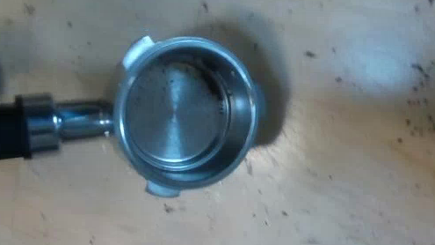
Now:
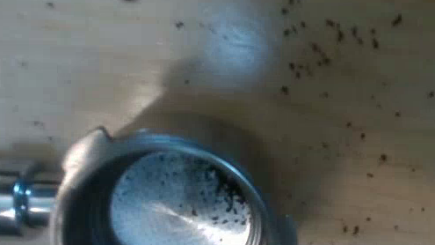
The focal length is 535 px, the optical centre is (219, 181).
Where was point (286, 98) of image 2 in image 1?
[399, 146]
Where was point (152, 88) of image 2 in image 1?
[306, 115]
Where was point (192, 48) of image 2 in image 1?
[343, 95]
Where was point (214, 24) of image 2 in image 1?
[364, 84]
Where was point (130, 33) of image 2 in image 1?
[303, 76]
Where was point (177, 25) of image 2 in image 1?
[337, 78]
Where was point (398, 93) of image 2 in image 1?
out of view
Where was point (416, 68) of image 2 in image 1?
out of view
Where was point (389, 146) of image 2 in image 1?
out of view
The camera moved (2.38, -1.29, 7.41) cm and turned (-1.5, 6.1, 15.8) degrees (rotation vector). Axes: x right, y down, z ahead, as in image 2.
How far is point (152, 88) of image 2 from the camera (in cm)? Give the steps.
Match in image 1: (306, 115)
Lens distortion: small
With the camera's turn undone = (306, 115) rotated by (1.5, -6.1, -15.8) degrees = (226, 88)
Parallax in x = 226 - 152 = 74 px
Pixels from centre = 226 - 219 = 7 px
Depth = (focal length × move right - pixels from centre × move ahead) / parallax = (535 × 2.38 - 7 × 7.41) / 74 = (1273.3 - 51.87) / 74 = 1221.43 / 74 = 16.5 cm
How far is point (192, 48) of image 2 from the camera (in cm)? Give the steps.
Match in image 1: (343, 95)
Lens distortion: small
With the camera's turn undone = (343, 95) rotated by (1.5, -6.1, -15.8) degrees = (256, 60)
Parallax in x = 256 - 192 = 64 px
Pixels from centre = 256 - 219 = 37 px
Depth = (focal length × move right - pixels from centre × move ahead) / parallax = (535 × 2.38 - 37 × 7.41) / 64 = (1273.3 - 274.17) / 64 = 999.13 / 64 = 15.6 cm
